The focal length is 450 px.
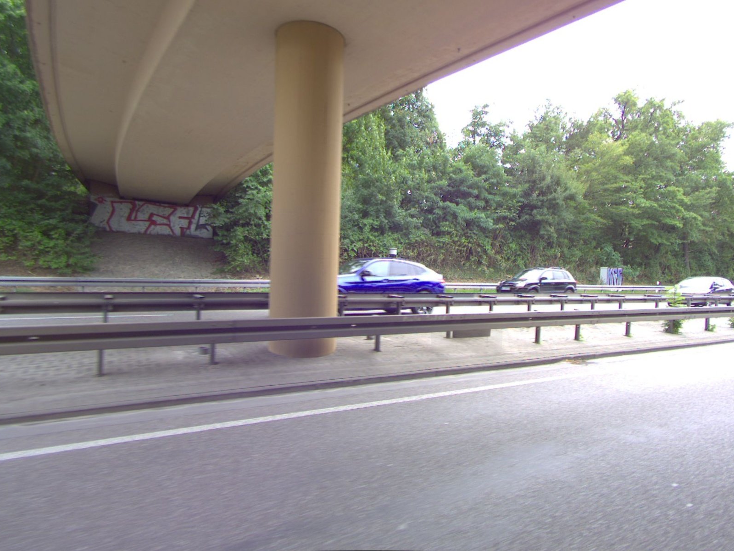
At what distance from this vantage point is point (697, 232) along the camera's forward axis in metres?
47.4

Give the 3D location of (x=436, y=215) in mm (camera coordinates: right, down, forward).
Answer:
(4685, -3891, 30442)

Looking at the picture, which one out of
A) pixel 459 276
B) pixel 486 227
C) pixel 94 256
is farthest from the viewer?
pixel 486 227

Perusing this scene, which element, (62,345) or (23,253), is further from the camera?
(23,253)

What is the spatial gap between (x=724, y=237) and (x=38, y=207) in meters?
61.8

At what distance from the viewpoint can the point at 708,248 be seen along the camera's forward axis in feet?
165

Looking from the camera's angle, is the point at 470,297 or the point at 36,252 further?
the point at 36,252

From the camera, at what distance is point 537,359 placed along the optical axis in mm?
8245

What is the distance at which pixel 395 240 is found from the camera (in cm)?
2827

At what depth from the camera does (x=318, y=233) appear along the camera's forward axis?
6.93 meters

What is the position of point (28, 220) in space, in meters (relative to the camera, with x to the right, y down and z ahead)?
(-14.56, -2.26, 19.59)

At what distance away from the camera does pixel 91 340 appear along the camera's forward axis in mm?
5225

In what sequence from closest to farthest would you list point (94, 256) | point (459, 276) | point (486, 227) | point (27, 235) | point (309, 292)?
point (309, 292), point (459, 276), point (27, 235), point (94, 256), point (486, 227)

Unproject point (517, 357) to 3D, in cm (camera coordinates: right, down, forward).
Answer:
(270, 141, 807)

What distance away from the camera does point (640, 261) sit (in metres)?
45.3

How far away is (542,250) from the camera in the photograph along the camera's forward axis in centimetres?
3521

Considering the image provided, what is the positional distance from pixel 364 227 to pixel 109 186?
14053 mm

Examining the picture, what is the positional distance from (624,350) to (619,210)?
106ft

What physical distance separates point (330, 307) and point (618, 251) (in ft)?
137

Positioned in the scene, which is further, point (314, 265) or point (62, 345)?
point (314, 265)

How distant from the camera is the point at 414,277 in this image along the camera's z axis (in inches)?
502

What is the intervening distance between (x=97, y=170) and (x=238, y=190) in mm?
6660

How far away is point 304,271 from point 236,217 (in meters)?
18.0
